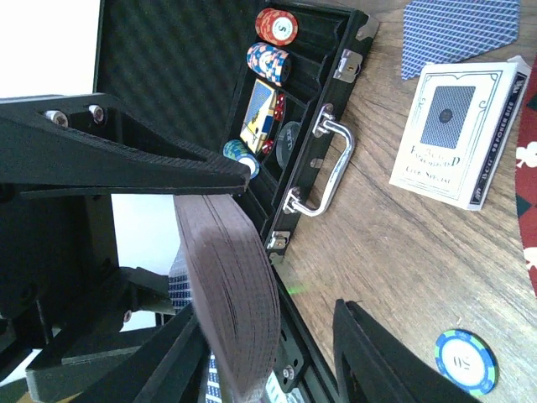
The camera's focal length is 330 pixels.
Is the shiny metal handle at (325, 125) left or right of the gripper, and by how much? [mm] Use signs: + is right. 53
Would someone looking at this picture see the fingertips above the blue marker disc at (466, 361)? yes
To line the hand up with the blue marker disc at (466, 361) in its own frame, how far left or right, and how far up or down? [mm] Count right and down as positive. (129, 114)
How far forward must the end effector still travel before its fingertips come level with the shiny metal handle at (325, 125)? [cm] 25.6
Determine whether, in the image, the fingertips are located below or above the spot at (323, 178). below
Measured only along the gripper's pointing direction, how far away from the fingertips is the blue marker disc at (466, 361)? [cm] 7.8
